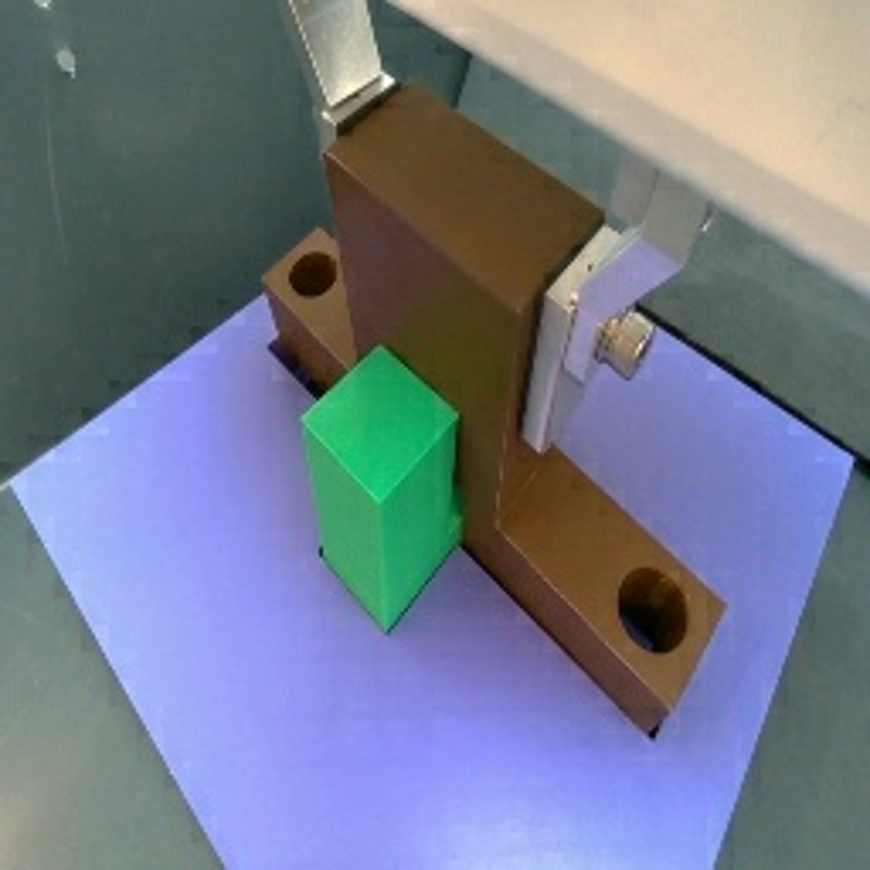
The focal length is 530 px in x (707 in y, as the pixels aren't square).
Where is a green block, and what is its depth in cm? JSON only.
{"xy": [378, 446], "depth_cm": 13.8}
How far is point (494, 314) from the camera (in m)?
0.110
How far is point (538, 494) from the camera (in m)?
0.169
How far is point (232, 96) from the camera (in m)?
0.285
